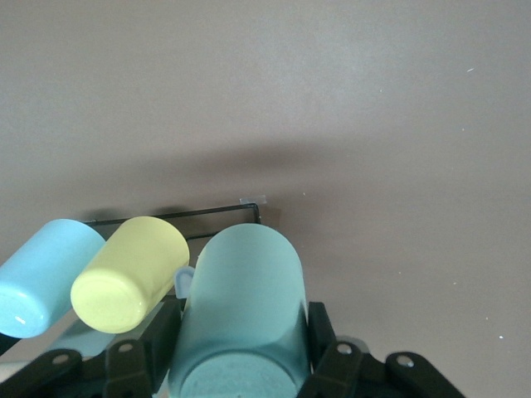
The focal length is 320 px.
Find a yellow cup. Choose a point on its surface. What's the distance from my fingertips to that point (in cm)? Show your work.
Where the fingertips would meet: at (246, 317), depth ≈ 16.4 cm
Yellow cup: at (128, 277), depth ≈ 23.2 cm
Ahead = object depth - fingertip depth = 23.2 - 16.4 = 6.8 cm
Right of the fingertips ≈ -9.0 cm
Down from the fingertips ≈ -0.4 cm
Distance = sqrt(ahead^2 + right^2 + down^2) = sqrt(6.8^2 + (-9.0)^2 + (-0.4)^2) = 11.3 cm
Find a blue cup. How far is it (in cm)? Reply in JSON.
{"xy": [37, 275], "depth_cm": 24.0}
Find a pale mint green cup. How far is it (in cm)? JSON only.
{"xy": [242, 347], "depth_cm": 12.4}
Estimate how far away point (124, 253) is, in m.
0.248
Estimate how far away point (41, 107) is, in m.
0.359
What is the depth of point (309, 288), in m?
0.398
